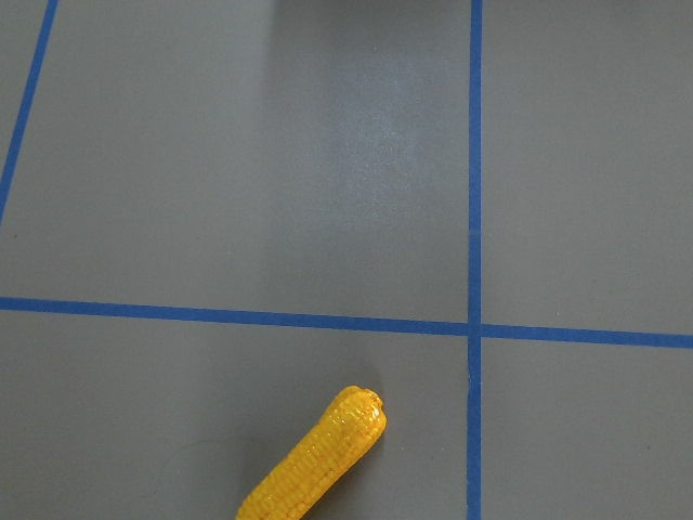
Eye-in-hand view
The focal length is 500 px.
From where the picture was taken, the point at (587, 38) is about 17.4in away.
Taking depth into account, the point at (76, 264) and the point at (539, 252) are 14.8in apart.
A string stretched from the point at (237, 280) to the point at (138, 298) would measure 3.2in.
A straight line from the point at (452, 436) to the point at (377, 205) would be 7.4in long.
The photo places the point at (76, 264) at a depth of 16.1in.
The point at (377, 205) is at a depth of 16.2in.
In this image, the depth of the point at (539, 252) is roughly 15.6in.
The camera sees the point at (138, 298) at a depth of 15.7in.
